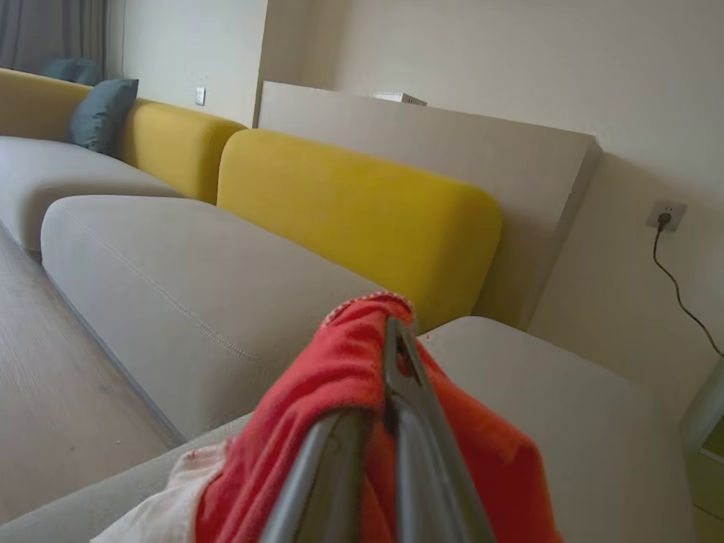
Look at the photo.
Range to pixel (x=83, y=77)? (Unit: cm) 207.9 cm.
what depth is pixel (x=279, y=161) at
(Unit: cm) 114.3 cm.
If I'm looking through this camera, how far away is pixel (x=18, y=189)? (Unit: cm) 113.9 cm.
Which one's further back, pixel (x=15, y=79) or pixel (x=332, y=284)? Pixel (x=15, y=79).
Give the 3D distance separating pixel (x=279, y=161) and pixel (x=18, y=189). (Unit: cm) 80.4 cm.
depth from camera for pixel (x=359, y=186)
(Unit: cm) 96.9 cm.
